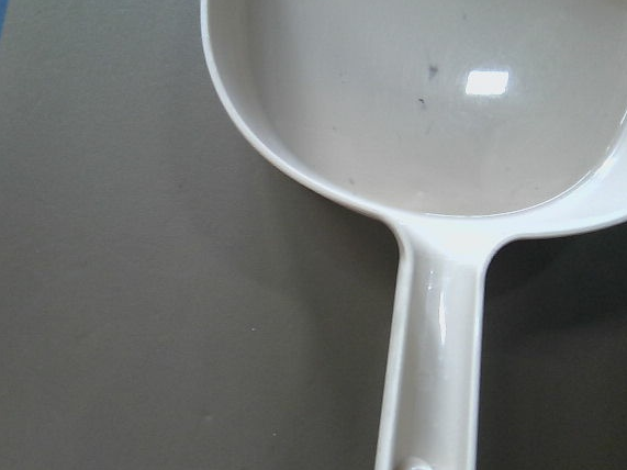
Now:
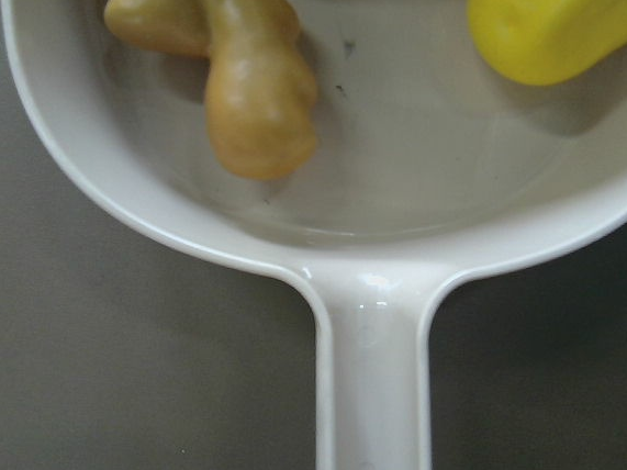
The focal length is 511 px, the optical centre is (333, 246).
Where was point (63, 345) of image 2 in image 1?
[152, 243]
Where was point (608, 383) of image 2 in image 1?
[599, 250]
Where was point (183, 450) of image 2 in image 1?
[258, 325]
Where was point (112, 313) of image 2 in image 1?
[193, 214]
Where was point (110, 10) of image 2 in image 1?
out of view
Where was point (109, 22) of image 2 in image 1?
out of view
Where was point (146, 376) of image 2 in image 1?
[224, 264]
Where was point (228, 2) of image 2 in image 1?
out of view
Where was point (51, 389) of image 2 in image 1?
[143, 280]
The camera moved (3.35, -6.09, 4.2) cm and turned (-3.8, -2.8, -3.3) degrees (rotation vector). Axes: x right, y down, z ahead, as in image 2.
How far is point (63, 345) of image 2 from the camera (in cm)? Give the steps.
In image 1: (152, 243)
Lens distortion: small
Without the rotation = (152, 243) rotated by (3.8, 2.8, 3.3) degrees = (181, 200)
Parallax in y = 200 − 345 = -145 px
Pixels from centre = 200 − 246 = -46 px
Depth = (focal length × move down − pixels from centre × move ahead) ÷ parallax = (511 × (-6.09) − (-46) × 4.2) ÷ (-145) = (-3111.99 − (-193.2)) ÷ (-145) = -2918.79 ÷ (-145) = 20.1 cm
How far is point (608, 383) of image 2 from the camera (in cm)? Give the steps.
In image 1: (599, 250)
Lens distortion: small
Without the rotation = (599, 250) rotated by (3.8, 2.8, 3.3) degrees = (632, 232)
Parallax in y = 232 − 383 = -151 px
Pixels from centre = 232 − 246 = -14 px
Depth = (focal length × move down − pixels from centre × move ahead) ÷ parallax = (511 × (-6.09) − (-14) × 4.2) ÷ (-151) = (-3111.99 − (-58.8)) ÷ (-151) = -3053.19 ÷ (-151) = 20.2 cm
